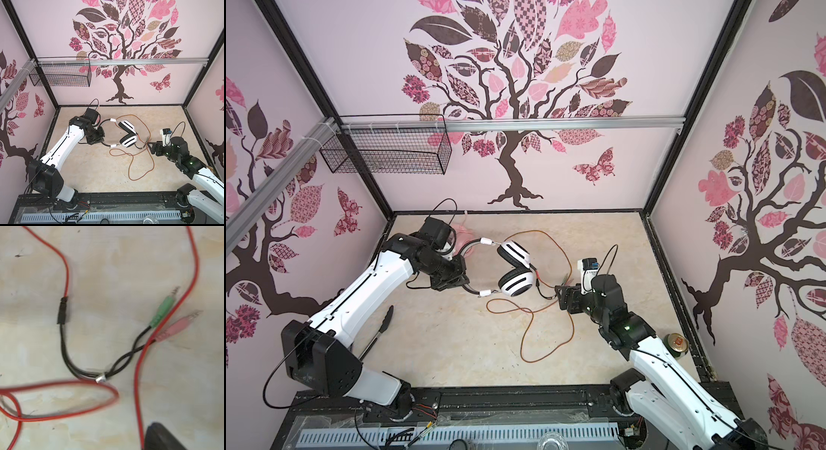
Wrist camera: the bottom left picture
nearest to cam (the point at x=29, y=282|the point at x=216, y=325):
the point at x=216, y=325
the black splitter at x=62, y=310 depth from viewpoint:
30 cm
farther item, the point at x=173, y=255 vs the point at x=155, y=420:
the point at x=173, y=255
